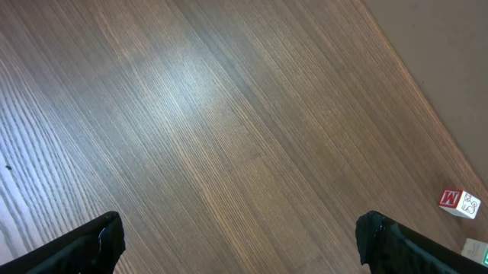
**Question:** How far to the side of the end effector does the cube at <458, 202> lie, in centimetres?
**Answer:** right 31

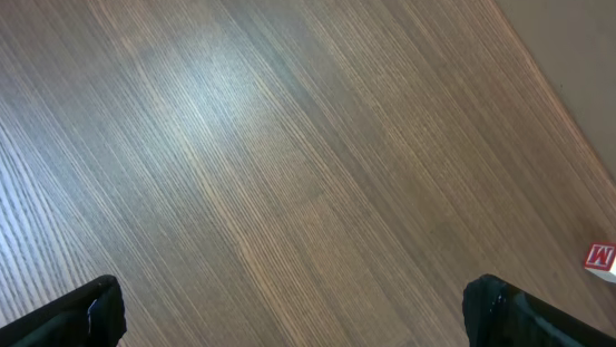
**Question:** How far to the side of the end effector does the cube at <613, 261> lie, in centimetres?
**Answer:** right 31

